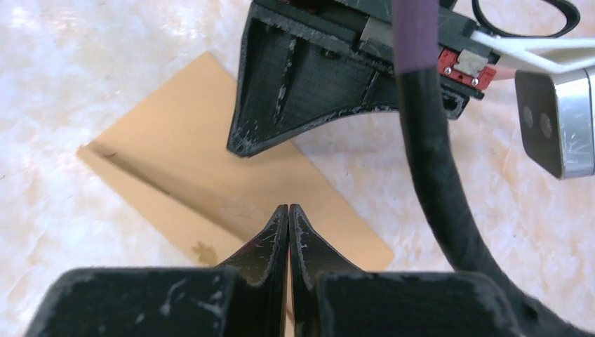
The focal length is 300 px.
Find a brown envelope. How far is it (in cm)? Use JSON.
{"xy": [207, 194], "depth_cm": 21.3}
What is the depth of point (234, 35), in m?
0.23
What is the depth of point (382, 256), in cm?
25.3
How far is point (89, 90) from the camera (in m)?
0.20
